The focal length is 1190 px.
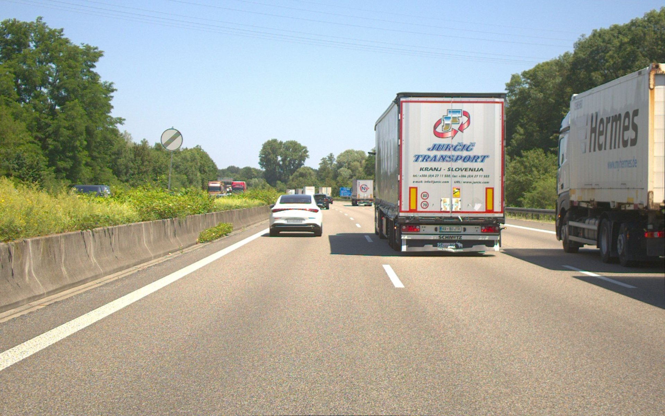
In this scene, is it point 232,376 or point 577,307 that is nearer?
point 232,376

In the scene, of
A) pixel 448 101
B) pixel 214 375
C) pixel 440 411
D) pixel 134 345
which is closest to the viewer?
pixel 440 411

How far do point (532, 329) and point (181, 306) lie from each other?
489 centimetres

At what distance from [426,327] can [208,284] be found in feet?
22.5

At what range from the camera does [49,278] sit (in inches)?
671

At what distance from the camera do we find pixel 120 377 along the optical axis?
393 inches

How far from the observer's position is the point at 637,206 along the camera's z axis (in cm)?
2409

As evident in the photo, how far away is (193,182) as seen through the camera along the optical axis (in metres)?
39.4

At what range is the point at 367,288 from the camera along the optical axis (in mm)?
19145

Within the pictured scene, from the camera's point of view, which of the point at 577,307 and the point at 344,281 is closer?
the point at 577,307

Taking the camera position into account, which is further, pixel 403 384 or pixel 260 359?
pixel 260 359

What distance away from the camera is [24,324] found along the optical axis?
13565 mm

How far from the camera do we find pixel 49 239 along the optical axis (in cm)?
1743

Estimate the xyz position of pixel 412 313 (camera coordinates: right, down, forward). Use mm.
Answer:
(1058, 1396, 15248)

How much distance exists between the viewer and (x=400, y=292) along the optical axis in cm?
1836

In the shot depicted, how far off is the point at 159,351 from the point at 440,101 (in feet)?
54.8

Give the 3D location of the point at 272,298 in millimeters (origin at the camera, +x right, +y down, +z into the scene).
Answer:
(-848, 1364, 17237)

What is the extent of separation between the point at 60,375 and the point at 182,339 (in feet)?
8.49

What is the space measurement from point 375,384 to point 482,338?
336cm

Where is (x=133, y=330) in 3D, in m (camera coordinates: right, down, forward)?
(-2.17, 1.39, 13.12)

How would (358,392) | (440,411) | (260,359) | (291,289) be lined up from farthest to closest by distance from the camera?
(291,289) → (260,359) → (358,392) → (440,411)

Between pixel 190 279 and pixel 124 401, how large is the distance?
11.8 metres

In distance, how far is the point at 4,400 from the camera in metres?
8.72
